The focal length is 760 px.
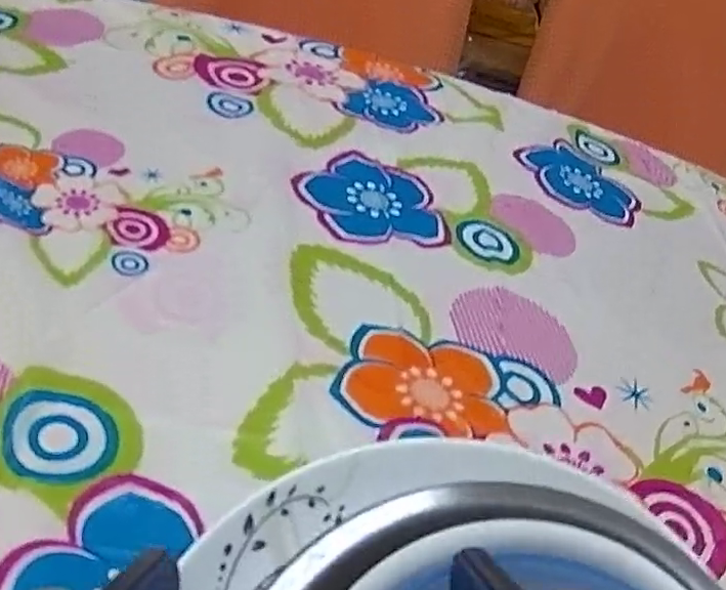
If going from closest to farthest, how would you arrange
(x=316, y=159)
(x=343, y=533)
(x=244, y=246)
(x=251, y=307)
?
1. (x=343, y=533)
2. (x=251, y=307)
3. (x=244, y=246)
4. (x=316, y=159)

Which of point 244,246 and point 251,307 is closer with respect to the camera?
point 251,307

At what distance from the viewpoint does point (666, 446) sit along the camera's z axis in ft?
1.056

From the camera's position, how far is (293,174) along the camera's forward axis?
1.258 ft

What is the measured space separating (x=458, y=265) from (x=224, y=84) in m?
0.181

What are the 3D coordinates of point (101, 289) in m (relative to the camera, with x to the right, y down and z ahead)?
(-0.101, -0.004, 0.286)

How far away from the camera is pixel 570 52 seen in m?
0.939

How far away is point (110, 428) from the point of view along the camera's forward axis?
0.241m

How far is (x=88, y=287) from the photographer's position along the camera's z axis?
28.4 cm

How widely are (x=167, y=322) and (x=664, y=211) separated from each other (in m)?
0.363

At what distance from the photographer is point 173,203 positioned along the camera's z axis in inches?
13.37

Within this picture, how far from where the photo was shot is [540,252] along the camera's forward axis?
1.326 ft

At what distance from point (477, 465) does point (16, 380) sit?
15.6 centimetres

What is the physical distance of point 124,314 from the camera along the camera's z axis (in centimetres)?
28.0

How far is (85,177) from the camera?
0.336m

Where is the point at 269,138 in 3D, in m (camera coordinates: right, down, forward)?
(-0.049, -0.084, 0.402)

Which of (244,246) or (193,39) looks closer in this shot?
(244,246)

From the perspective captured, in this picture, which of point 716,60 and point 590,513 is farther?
point 716,60

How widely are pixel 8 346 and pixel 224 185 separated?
0.469ft

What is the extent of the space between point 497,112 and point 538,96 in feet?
1.544

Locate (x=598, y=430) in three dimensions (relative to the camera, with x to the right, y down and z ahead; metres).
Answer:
(0.102, 0.057, 0.314)

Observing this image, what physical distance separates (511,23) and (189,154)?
102.6 centimetres

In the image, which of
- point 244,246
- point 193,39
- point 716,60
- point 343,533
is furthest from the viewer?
point 716,60
